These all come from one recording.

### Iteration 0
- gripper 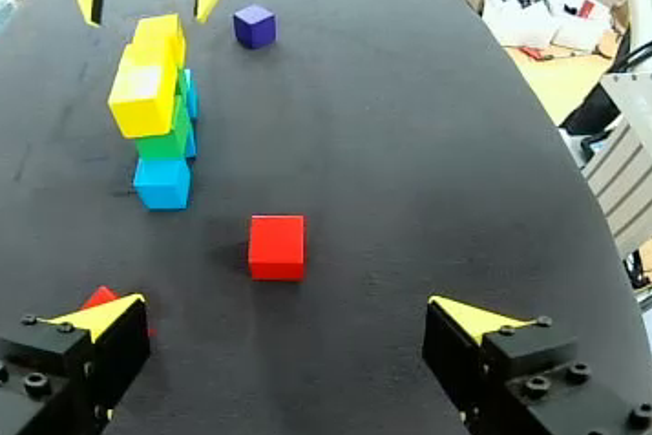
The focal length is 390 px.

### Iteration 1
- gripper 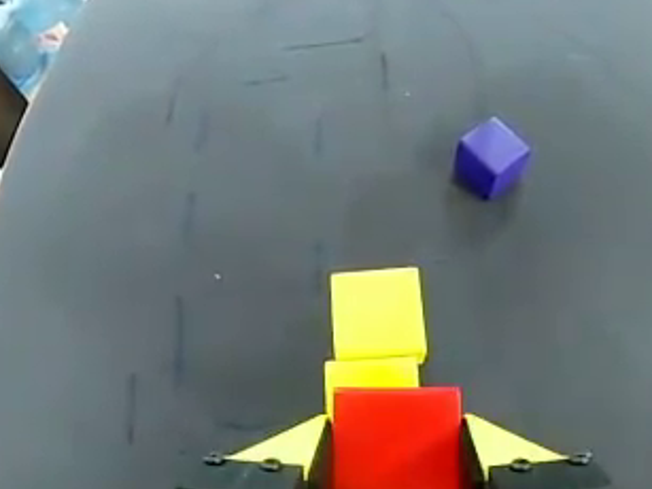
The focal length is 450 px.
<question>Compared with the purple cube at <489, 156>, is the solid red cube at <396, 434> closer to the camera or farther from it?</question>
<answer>Closer.</answer>
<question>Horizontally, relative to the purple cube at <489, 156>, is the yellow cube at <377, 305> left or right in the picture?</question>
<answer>Left.</answer>
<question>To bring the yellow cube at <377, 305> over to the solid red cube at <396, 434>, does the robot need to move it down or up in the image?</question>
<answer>Down.</answer>
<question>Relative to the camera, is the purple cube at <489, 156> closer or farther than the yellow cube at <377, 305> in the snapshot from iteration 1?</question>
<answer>Farther.</answer>
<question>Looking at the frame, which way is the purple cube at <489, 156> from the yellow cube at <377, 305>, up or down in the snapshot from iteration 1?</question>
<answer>Up.</answer>
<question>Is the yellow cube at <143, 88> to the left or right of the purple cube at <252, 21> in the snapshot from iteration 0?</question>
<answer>Left.</answer>
